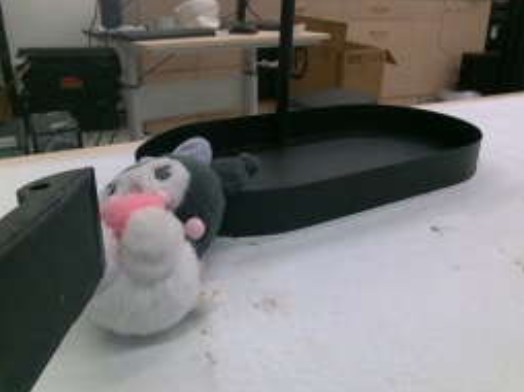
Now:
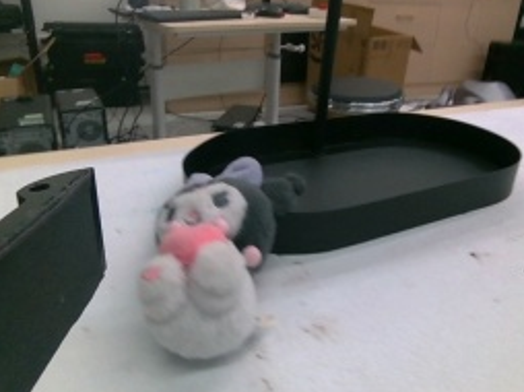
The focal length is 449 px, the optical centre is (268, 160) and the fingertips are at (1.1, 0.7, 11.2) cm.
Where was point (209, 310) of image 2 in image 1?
[142, 278]
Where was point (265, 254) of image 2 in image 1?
[210, 227]
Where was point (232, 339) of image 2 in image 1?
[170, 310]
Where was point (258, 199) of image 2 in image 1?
[204, 173]
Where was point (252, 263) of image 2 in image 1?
[194, 233]
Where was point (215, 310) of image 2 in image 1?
[149, 277]
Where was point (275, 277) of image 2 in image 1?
[227, 257]
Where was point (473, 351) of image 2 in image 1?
[430, 317]
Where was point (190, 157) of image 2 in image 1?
[144, 146]
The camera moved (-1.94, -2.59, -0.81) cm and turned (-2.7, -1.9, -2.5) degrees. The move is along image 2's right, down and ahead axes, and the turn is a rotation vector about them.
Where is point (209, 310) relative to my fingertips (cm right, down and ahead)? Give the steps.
In image 1: (142, 278)
Lens distortion: small
With the camera's turn undone = (142, 278) rotated by (2.7, 1.9, 2.5) degrees = (155, 250)
Shift in y = 250 - 310 = -60 px
Pixels from centre = 250 - 160 = 90 px
Depth = (focal length · move down - pixels from centre · move ahead) / shift = (449 · (-2.59) - 90 · (-0.81)) / (-60) = (-1162.91 - (-72.9)) / (-60) = -1090.01 / (-60) = 18.2 cm
Right of the camera = (x - centre x) · depth / focal length = (209 - 268) · 18.2 / 449 = -2.4 cm
Down from the camera = (y - centre y) · depth / focal length = (310 - 160) · 18.2 / 449 = 6.1 cm
Offset = (right, down, depth) - fingertips = (-2.4, 6.1, 18.2) - (1.1, 0.7, 11.2) = (-3.5, 5.4, 7.0) cm
Between the fingers? no
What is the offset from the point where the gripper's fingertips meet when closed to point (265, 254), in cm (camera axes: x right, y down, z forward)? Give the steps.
In image 1: (210, 227)
Lens distortion: small
With the camera's turn undone = (210, 227) rotated by (2.7, 1.9, 2.5) degrees = (223, 203)
Shift in y = 203 - 254 = -51 px
Pixels from centre = 203 - 160 = 43 px
Depth = (focal length · move down - pixels from centre · move ahead) / shift = (449 · (-2.59) - 43 · (-0.81)) / (-51) = (-1162.91 - (-34.83)) / (-51) = -1128.08 / (-51) = 22.1 cm
Right of the camera = (x - centre x) · depth / focal length = (265 - 268) · 22.1 / 449 = -0.1 cm
Down from the camera = (y - centre y) · depth / focal length = (254 - 160) · 22.1 / 449 = 4.6 cm
Offset = (right, down, depth) - fingertips = (-0.1, 4.6, 22.1) - (1.1, 0.7, 11.2) = (-1.2, 3.9, 10.9) cm
Between the fingers? no
